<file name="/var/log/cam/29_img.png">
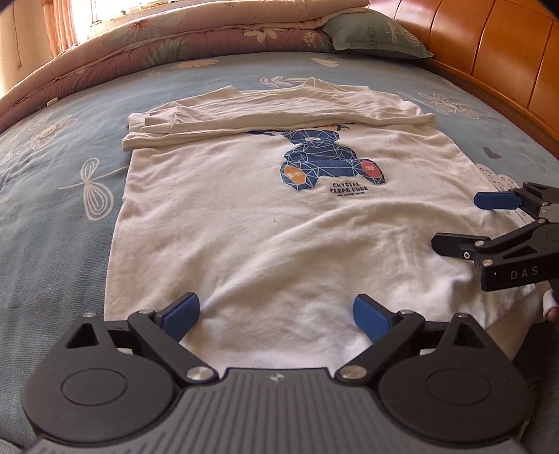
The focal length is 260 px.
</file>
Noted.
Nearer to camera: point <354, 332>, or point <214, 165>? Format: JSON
{"estimate": "point <354, 332>"}
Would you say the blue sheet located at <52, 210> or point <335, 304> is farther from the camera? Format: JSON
{"estimate": "blue sheet located at <52, 210>"}
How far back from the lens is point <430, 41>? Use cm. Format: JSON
{"estimate_cm": 69.7}
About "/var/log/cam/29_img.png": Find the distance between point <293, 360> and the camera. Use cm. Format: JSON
{"estimate_cm": 12.8}
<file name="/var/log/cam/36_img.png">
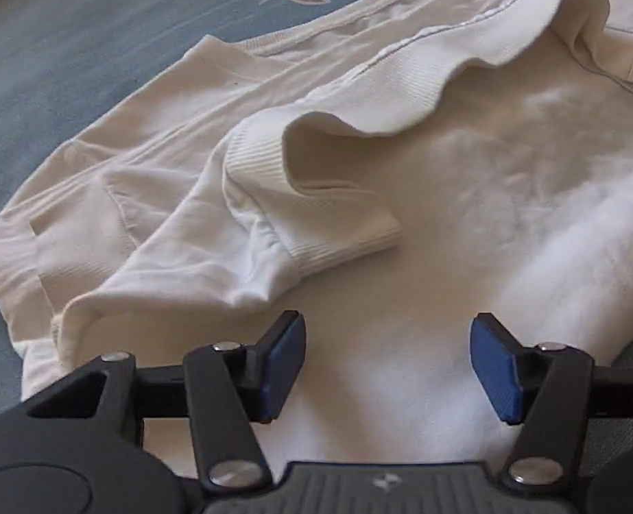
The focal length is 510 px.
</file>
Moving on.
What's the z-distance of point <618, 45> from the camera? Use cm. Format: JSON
{"estimate_cm": 21.9}
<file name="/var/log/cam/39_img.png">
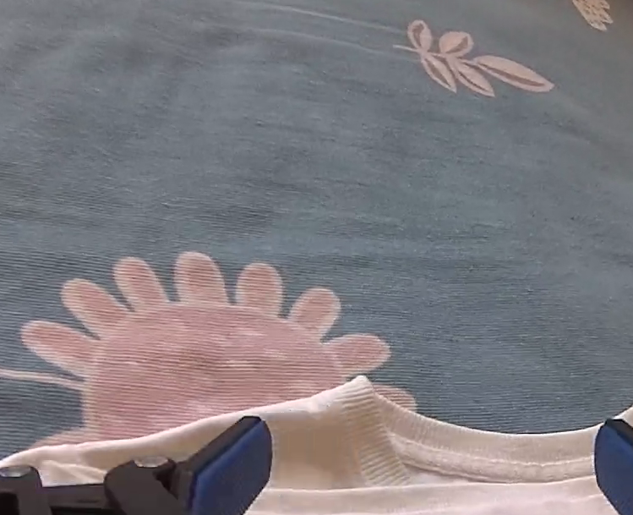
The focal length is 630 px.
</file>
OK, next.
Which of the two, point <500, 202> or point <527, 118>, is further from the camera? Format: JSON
{"estimate": "point <527, 118>"}
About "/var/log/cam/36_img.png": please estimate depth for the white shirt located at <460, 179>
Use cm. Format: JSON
{"estimate_cm": 20.3}
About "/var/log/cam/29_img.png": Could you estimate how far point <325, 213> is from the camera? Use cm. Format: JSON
{"estimate_cm": 19.6}
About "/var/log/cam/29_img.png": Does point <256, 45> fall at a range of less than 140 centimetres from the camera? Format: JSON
{"estimate": true}
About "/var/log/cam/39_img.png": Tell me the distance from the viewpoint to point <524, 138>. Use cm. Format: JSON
{"estimate_cm": 38.1}
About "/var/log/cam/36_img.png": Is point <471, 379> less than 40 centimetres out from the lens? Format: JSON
{"estimate": true}
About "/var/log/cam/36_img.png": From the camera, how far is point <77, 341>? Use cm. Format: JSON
{"estimate_cm": 16.6}
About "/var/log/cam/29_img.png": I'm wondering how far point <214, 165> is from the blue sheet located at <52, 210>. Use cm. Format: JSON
{"estimate_cm": 19.3}
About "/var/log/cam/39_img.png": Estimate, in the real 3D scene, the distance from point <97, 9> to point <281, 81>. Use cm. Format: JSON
{"estimate_cm": 12.2}
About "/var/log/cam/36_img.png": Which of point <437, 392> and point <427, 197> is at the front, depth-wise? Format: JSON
{"estimate": "point <437, 392>"}
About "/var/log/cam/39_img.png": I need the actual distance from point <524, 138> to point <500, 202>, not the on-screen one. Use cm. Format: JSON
{"estimate_cm": 7.2}
